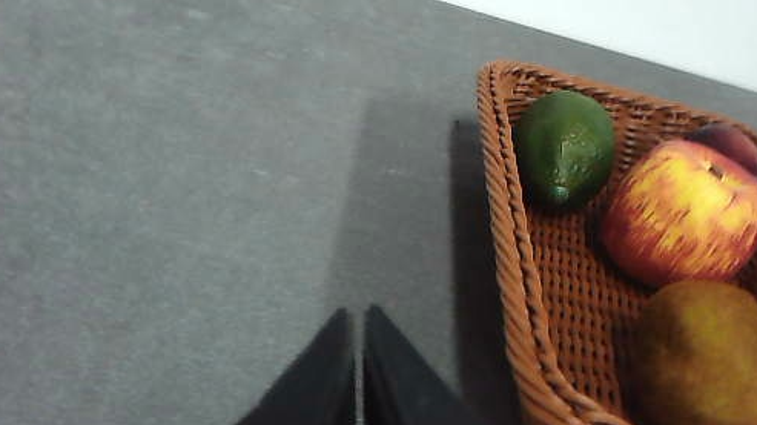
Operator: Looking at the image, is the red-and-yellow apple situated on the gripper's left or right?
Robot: It's right for the red-and-yellow apple.
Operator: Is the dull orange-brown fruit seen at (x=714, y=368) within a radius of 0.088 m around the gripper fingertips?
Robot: No
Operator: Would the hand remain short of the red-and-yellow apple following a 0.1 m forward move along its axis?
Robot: Yes
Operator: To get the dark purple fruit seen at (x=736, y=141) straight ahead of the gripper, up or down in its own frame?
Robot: Move down.
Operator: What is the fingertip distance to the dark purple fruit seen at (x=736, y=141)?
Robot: I'd put it at 0.339 m.
